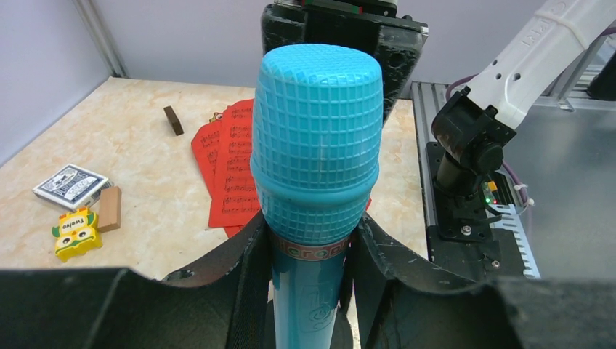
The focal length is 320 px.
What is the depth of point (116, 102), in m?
0.67
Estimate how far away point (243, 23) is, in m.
0.67
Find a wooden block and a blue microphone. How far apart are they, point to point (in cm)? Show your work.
Wooden block: pixel (110, 212), depth ~ 44.6 cm
Blue microphone: pixel (317, 114), depth ~ 8.4 cm
Gap in the image plane ~ 30.1 cm
Depth gap = 44.6 - 8.4 = 36.2 cm
Total distance = sqrt(gap in the image plane**2 + depth gap**2) = sqrt(30.1**2 + 36.2**2) = 47.1 cm
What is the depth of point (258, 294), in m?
0.10
